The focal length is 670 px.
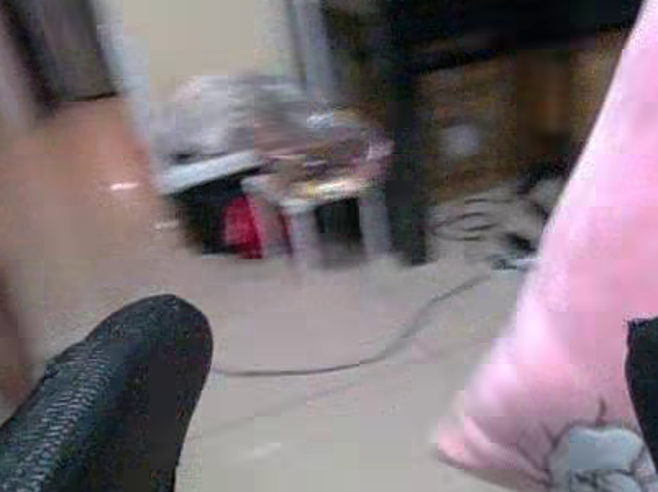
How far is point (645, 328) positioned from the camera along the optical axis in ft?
0.326

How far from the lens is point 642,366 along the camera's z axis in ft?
0.325

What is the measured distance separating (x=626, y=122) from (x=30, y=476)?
281 millimetres

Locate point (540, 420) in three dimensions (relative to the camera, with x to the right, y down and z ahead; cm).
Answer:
(11.3, 9.3, 34.8)

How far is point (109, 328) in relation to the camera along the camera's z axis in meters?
0.091

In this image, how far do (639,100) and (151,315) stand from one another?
25.0 centimetres

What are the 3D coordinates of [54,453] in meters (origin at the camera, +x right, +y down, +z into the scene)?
(-0.026, 0.020, 0.064)

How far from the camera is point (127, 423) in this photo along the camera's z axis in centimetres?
7.1

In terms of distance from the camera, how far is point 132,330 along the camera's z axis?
0.284ft

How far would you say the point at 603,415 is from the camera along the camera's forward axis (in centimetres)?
31.6

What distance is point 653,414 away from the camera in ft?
0.312

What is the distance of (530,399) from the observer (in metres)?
0.349

